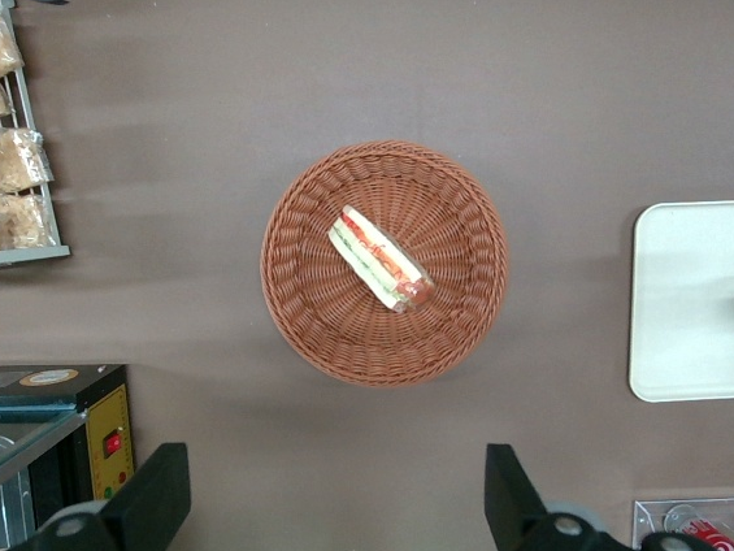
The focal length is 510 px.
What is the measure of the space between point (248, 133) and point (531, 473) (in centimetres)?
59.1

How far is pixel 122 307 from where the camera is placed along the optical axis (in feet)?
2.070

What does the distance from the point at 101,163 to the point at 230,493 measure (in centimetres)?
44.6

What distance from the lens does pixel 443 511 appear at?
0.663m

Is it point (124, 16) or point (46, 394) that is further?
point (124, 16)

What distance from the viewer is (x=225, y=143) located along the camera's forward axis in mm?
606

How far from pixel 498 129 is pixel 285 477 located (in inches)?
20.36

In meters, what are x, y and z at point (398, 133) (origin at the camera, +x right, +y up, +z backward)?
(0.038, 0.169, -0.605)

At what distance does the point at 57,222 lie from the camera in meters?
0.612

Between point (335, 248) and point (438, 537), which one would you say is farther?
point (438, 537)

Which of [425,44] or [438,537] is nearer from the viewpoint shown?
[425,44]

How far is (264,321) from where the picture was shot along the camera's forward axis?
0.634 meters

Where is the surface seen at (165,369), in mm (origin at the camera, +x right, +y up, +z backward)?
(-256, -120, -642)

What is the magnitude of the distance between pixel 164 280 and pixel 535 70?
0.514 m

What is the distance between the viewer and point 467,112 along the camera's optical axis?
1.973 feet

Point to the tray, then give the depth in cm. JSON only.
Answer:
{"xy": [700, 309], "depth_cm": 62.6}

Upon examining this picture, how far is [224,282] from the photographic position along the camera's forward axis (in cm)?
62.8

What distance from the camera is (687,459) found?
655mm
